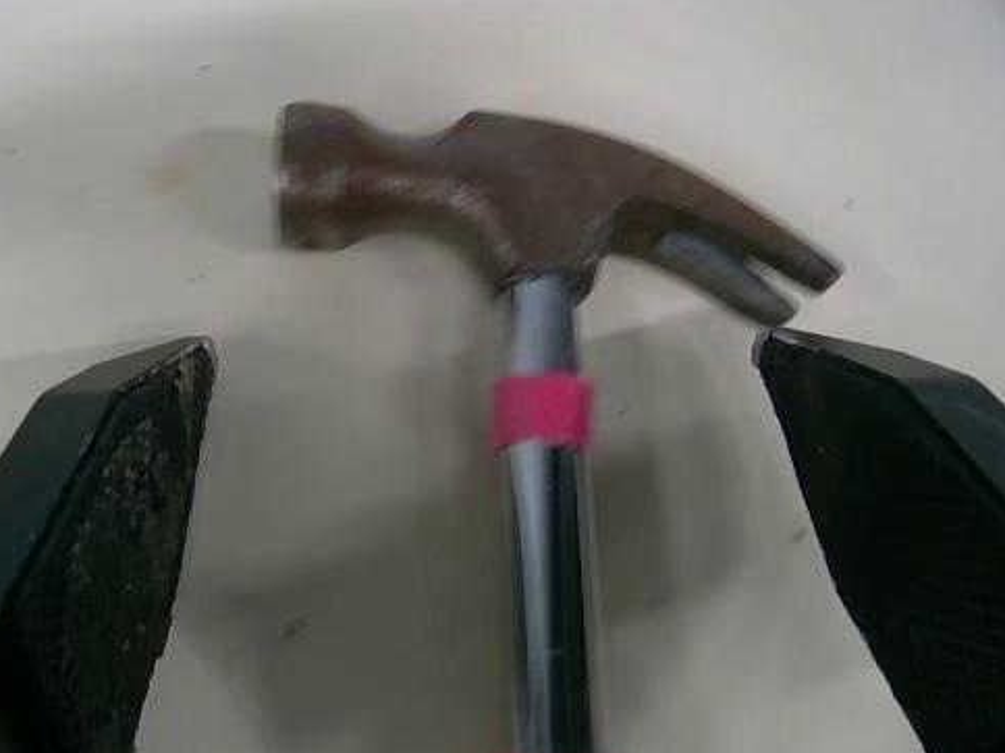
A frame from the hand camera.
How far from the camera would you say the hammer is? Report lengths in cm. Leave out the unit. 10
